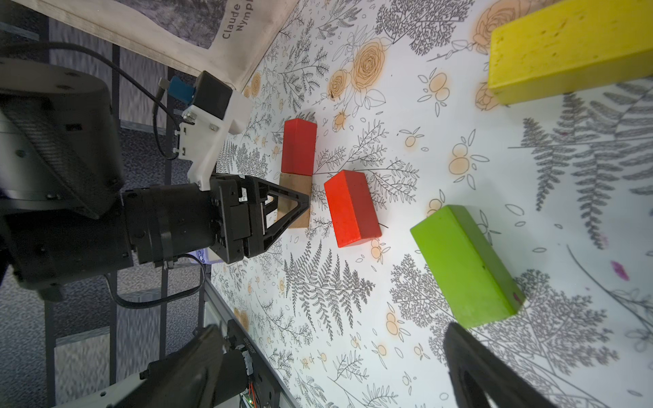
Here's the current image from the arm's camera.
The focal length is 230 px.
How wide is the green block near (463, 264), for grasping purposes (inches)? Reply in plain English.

The green block near (463, 264) measures 1.5 inches across.

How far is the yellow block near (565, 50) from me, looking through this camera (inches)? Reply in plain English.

The yellow block near (565, 50) sits 4.0 inches from the camera.

